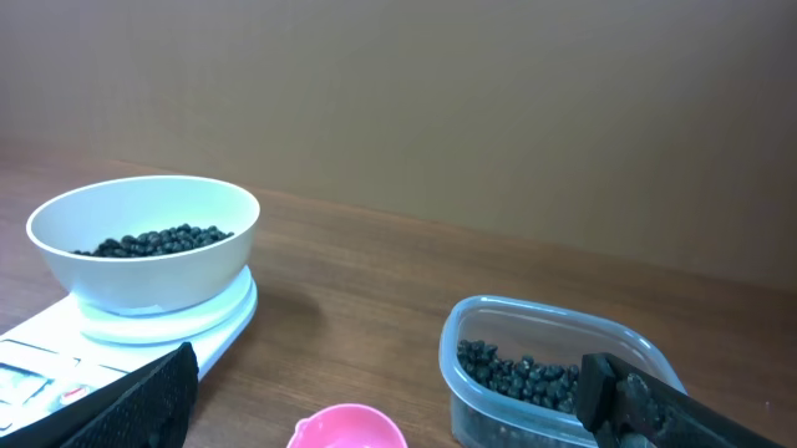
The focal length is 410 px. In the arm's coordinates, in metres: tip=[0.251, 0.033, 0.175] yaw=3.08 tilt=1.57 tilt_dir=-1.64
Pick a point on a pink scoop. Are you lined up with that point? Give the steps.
Pink scoop: at (346, 424)
Spot straight below the gripper: below the image
Gap right in the image ~ -0.010 m
Gap up in the image ~ 0.105 m
Image right, in the arm's axes = (cos(yaw), sin(yaw)) = (cos(3.08), sin(3.08)) = (-0.998, 0.062)
Image up, in the arm's axes = (-sin(yaw), cos(yaw)) = (-0.062, -0.998)
Move = gap right * image right + gap up * image up = -0.010 * (-0.998, 0.062) + 0.105 * (-0.062, -0.998) = (0.003, -0.105) m
New position = tip + move = (0.251, 0.033) + (0.003, -0.105) = (0.254, -0.072) m
Length of the move = sqrt(0.003**2 + (-0.105)**2) = 0.105 m
Lined up (within 0.02 m)? 0.105 >= 0.02, so no
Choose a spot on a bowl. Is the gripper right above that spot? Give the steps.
Bowl: at (131, 205)
Spot straight below the gripper: below the image
Gap right in the image ~ -0.245 m
Gap up in the image ~ 0.288 m
Image right, in the arm's axes = (cos(yaw), sin(yaw)) = (cos(3.08), sin(3.08)) = (-0.998, 0.062)
Image up, in the arm's axes = (-sin(yaw), cos(yaw)) = (-0.062, -0.998)
Move = gap right * image right + gap up * image up = -0.245 * (-0.998, 0.062) + 0.288 * (-0.062, -0.998) = (0.227, -0.303) m
New position = tip + move = (0.251, 0.033) + (0.227, -0.303) = (0.478, -0.270) m
Length of the move = sqrt(0.227**2 + (-0.303)**2) = 0.379 m
Lined up (within 0.02 m)? 0.379 >= 0.02, so no
